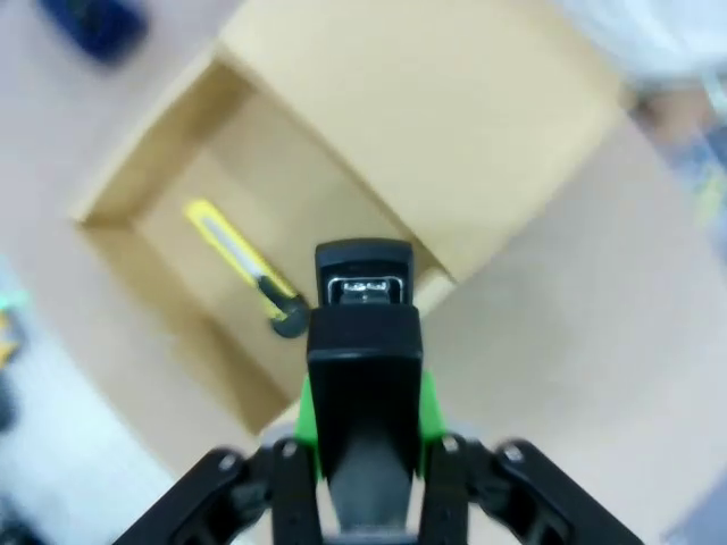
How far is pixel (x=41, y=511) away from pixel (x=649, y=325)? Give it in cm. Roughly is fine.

107cm

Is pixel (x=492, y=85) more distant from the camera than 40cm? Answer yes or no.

No

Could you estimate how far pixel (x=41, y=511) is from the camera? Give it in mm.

565mm

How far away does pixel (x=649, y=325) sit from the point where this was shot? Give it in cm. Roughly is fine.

34cm

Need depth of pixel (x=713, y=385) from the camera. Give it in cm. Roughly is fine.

34cm

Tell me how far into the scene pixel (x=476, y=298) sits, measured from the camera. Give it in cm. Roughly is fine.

35cm

